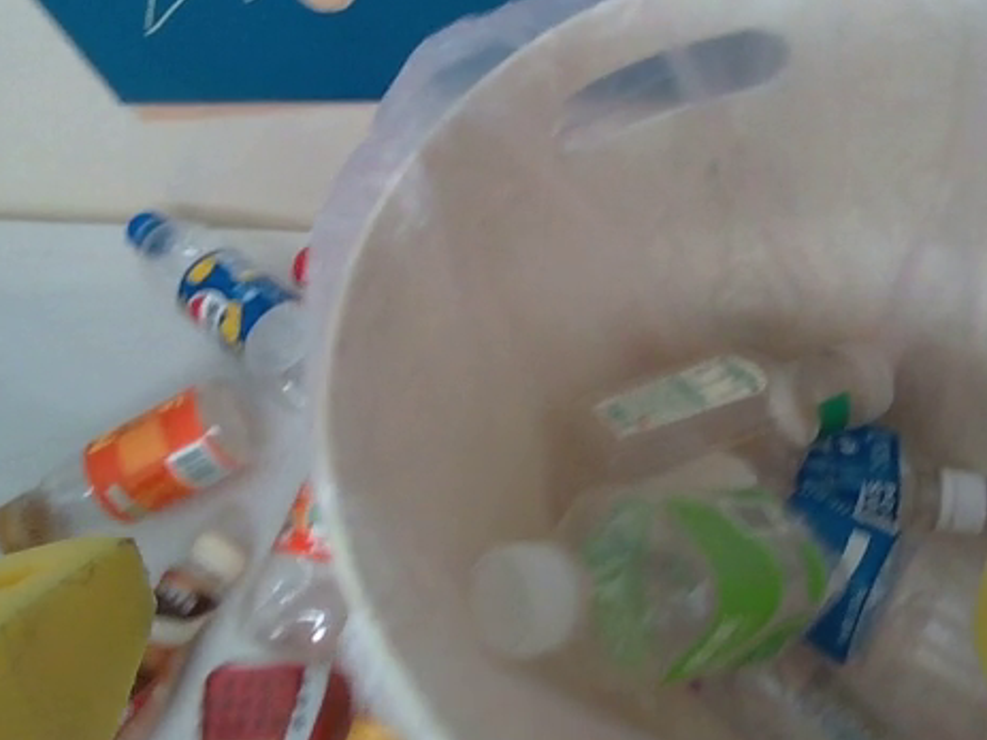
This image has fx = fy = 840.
Depth-wise, along the approach, the bin at pixel <791, 137> lies in front of the fingers by 24 centimeters.
The side offset from the fingertips to the bin at pixel <791, 137> works out to 9 centimeters to the right.
